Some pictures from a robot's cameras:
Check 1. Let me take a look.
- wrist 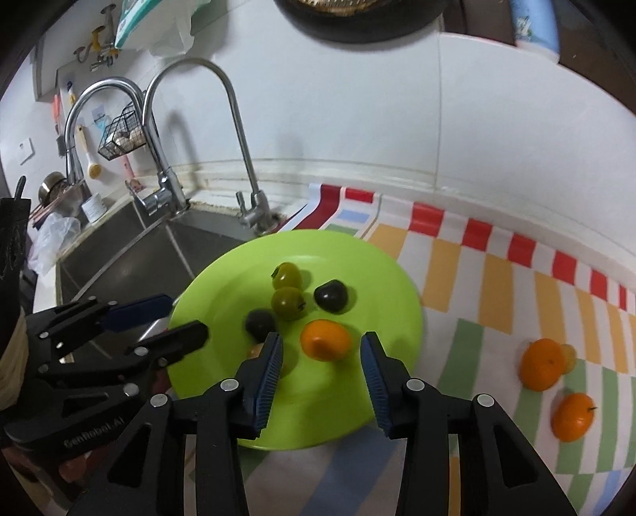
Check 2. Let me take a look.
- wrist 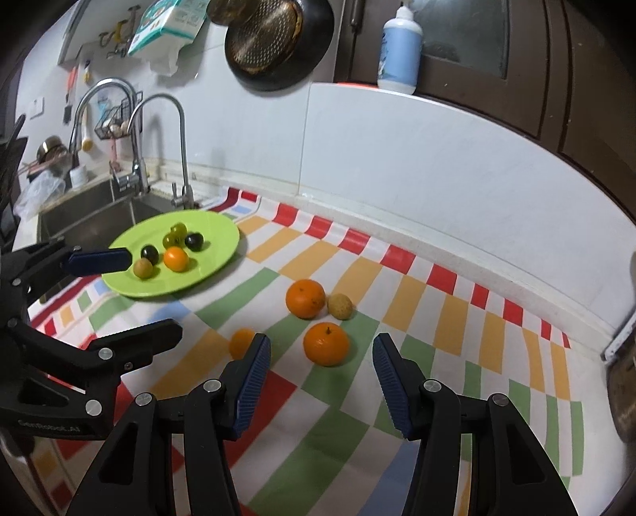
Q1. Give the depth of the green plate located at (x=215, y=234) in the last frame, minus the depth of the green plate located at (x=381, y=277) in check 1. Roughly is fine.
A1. 133 mm

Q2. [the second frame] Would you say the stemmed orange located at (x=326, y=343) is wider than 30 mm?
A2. Yes

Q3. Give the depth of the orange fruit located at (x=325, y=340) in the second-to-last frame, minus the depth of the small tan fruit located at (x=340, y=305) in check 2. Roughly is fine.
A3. -92 mm

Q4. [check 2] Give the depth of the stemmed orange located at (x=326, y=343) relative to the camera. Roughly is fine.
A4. ~198 mm

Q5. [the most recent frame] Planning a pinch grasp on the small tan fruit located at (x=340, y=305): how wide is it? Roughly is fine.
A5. ~28 mm

